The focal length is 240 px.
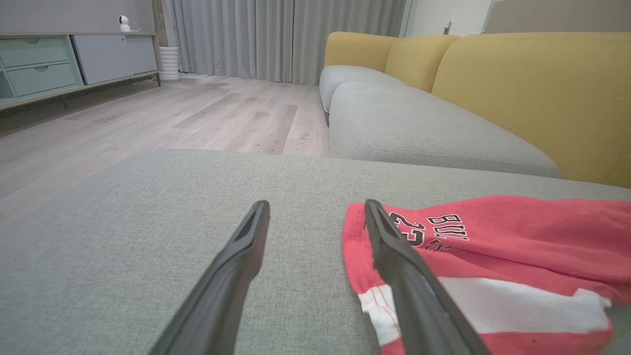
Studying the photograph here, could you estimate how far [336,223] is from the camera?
0.787 ft

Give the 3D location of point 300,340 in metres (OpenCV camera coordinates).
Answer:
(-0.009, 0.095, 0.147)

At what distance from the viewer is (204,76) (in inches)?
126.39

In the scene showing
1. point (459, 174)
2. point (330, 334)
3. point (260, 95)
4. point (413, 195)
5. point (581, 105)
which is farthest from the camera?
point (260, 95)

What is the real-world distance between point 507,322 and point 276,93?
2782 millimetres

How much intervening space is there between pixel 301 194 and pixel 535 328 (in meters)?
0.22

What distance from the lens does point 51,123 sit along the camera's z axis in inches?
54.48

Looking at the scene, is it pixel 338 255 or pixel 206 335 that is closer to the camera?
pixel 206 335

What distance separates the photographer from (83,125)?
1.39 metres

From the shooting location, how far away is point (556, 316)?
0.14 m

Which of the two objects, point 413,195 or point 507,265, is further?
point 413,195

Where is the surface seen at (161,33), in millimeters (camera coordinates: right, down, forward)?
(-1689, -1700, 2553)

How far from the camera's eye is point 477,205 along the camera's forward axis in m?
0.21

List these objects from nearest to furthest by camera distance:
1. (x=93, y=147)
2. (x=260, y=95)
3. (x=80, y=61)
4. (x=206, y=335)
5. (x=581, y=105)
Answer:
(x=206, y=335)
(x=581, y=105)
(x=93, y=147)
(x=80, y=61)
(x=260, y=95)

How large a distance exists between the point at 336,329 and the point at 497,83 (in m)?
1.17

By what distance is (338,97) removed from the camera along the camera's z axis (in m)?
1.23

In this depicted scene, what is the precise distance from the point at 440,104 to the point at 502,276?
0.97 meters

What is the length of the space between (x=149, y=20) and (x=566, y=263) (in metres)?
3.63

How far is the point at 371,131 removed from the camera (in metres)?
0.65

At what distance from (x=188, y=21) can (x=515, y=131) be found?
382.1 cm

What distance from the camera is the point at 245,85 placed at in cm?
293.5

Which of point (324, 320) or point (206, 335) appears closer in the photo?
point (206, 335)

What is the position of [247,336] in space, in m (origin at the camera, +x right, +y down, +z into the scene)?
(-0.042, 0.092, 0.147)
